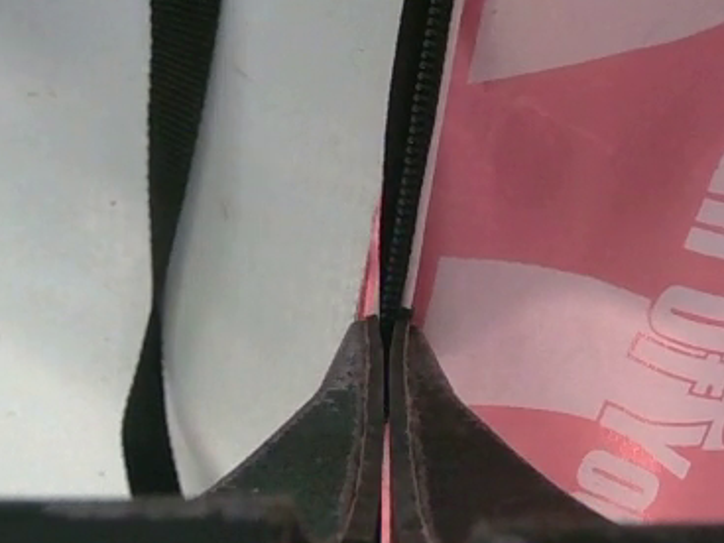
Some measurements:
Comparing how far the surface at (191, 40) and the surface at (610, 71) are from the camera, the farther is the surface at (191, 40).
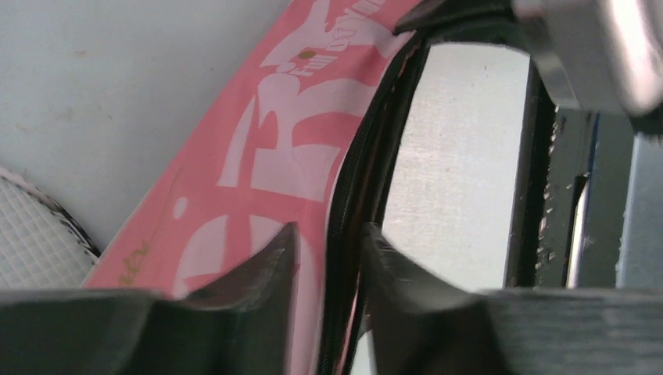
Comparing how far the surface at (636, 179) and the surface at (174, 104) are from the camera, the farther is the surface at (636, 179).
